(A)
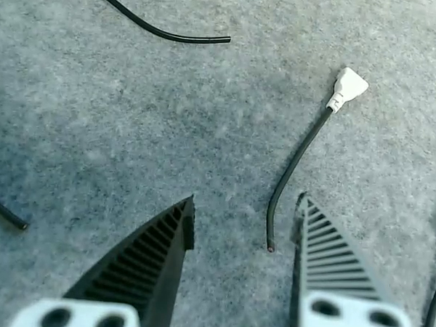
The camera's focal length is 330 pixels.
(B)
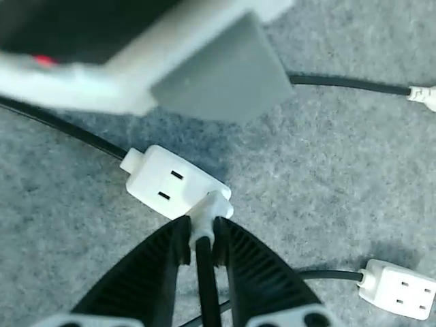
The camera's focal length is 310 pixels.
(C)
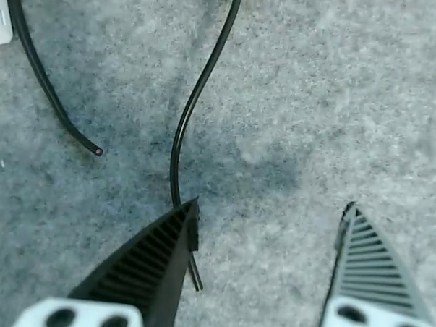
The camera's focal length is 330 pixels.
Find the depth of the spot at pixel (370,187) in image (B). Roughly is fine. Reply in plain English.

Depth: 20 centimetres.

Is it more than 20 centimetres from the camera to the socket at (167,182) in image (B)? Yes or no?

No.

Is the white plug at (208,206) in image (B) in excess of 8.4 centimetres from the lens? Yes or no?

Yes.

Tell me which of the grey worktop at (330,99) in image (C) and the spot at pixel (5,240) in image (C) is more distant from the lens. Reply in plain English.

The spot at pixel (5,240) in image (C) sits farther back.

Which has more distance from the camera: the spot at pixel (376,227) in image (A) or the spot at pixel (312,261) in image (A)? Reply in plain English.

The spot at pixel (376,227) in image (A).

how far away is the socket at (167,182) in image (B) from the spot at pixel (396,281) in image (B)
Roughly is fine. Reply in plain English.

It comes to 16 centimetres.

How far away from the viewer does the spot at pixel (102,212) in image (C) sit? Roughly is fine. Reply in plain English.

The depth is 21 centimetres.

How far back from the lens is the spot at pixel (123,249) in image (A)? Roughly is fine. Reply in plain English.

It's roughly 10 centimetres from the lens.

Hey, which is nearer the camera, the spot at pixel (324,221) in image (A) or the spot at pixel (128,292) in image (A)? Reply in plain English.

The closer one is the spot at pixel (128,292) in image (A).

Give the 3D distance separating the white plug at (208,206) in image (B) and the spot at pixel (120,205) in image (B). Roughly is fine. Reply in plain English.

I get 6 centimetres.

